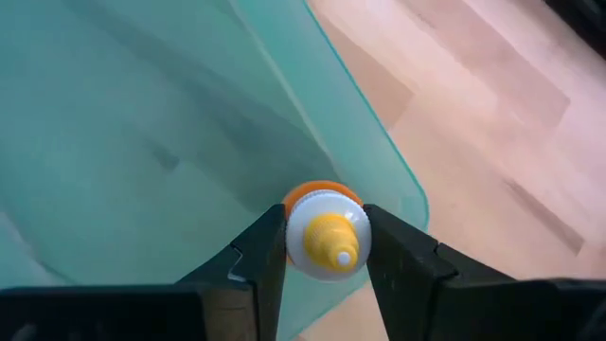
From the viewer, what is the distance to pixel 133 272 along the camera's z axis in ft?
0.559

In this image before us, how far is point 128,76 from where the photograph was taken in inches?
6.99

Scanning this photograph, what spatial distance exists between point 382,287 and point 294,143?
0.388ft

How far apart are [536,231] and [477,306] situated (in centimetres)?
23.2

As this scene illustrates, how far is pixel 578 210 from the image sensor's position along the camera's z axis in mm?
238

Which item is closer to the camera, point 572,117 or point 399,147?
point 399,147

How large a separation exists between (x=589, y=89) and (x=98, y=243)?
372 millimetres

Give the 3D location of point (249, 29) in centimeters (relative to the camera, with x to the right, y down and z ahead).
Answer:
(-3.3, -8.8, 19.5)

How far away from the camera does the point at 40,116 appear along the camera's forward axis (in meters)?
0.167

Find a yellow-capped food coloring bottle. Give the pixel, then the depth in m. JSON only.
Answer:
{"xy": [327, 233], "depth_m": 0.090}

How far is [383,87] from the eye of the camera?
0.695 ft

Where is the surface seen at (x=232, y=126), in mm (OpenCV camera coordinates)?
(-42, -26, 188)

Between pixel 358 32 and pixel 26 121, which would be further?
pixel 358 32

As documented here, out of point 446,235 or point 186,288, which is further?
point 446,235

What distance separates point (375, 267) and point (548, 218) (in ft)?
0.697

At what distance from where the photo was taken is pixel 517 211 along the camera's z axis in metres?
0.227

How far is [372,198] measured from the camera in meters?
0.203

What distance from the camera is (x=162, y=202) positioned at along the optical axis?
17.6 cm
